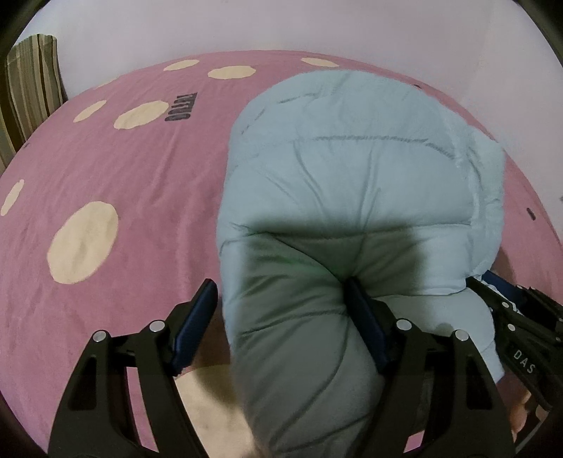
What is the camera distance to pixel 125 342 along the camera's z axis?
0.06 m

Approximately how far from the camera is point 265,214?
0.10 metres

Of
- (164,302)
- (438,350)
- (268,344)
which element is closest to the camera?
(438,350)

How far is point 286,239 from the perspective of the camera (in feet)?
0.33

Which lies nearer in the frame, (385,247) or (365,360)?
(365,360)

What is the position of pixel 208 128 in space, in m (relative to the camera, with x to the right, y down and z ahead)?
(-0.093, -0.126, 0.236)

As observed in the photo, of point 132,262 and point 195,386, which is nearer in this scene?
point 195,386

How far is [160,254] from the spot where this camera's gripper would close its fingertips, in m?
0.09

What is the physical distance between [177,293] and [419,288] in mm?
145

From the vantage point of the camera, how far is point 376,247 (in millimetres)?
101

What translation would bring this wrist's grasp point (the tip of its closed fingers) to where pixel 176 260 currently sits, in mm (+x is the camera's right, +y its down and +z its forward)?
(-75, -12, 7)

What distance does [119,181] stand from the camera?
0.575 feet

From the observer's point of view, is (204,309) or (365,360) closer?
(365,360)

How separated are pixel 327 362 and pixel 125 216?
0.19 metres

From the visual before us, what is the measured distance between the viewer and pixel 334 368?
7.3cm

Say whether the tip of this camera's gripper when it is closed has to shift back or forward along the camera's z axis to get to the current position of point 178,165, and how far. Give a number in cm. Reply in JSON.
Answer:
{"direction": "forward", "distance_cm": 6.3}

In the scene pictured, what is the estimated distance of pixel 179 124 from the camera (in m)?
0.24

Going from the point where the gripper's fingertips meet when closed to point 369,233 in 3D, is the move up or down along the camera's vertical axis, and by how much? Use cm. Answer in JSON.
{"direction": "up", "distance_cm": 3.3}

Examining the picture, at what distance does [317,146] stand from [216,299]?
97 mm

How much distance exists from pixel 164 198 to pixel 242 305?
133mm

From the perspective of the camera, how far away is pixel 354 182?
0.319 feet

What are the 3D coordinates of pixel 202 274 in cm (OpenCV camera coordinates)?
(-5.4, 3.0, 13.5)

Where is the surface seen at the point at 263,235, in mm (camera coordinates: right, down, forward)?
(-9, 3, 102)

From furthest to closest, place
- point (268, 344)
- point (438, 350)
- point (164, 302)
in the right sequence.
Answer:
1. point (164, 302)
2. point (268, 344)
3. point (438, 350)

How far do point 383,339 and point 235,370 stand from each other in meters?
0.06

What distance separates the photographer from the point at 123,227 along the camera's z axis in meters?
0.15

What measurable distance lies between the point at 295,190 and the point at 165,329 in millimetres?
83
